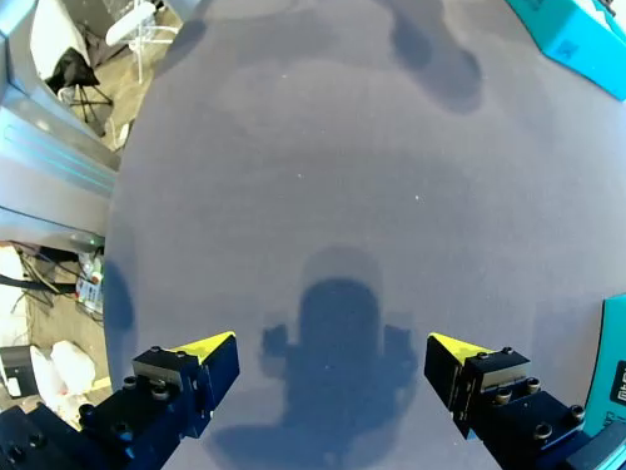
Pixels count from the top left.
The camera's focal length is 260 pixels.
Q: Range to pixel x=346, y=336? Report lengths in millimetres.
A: About 212 millimeters.
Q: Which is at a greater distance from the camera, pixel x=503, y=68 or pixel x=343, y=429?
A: Pixel x=503, y=68.
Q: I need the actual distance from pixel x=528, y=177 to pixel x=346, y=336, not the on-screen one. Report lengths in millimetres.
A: About 257 millimeters.
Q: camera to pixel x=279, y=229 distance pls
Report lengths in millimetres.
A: About 234 millimeters.
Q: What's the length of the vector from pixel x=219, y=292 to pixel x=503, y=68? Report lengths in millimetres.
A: About 451 millimeters.
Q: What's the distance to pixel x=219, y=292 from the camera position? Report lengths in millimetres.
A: About 231 millimeters.
